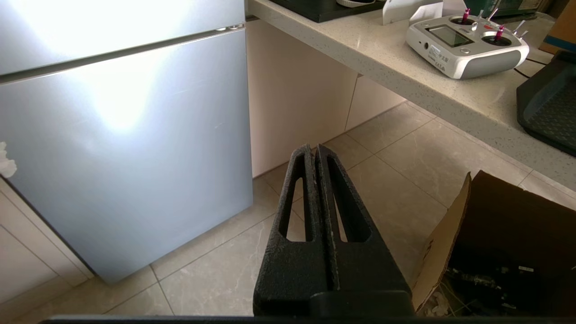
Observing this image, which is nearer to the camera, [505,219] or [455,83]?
[455,83]

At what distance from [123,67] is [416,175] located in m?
1.467

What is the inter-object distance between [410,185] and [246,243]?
3.004ft

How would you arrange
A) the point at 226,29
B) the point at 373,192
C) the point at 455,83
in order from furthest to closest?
the point at 373,192
the point at 226,29
the point at 455,83

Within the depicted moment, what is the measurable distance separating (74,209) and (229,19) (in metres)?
0.642

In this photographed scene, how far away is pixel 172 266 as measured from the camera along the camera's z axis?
44.51 inches

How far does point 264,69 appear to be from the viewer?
3.341ft

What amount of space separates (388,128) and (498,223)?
36.26 inches

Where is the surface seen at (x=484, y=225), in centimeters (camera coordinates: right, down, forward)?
(78.1, 25.1, 115.2)

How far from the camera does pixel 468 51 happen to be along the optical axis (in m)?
0.498

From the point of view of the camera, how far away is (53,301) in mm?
1008

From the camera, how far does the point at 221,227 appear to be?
1271mm

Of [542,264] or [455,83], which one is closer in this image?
[455,83]

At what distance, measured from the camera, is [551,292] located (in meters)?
1.107

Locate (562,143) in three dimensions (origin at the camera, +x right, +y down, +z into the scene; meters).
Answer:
(0.372, -0.026, 0.392)

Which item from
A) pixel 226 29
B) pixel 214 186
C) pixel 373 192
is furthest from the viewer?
pixel 373 192

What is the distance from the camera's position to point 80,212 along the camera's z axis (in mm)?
781

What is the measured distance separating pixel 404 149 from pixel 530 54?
1173 mm

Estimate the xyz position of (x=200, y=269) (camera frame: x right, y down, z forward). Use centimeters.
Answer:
(-34.5, 41.8, 112.9)

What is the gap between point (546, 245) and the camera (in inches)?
42.25

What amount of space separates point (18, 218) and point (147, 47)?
58.7 cm

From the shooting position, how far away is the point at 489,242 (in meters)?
1.192

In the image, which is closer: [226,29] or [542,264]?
[226,29]
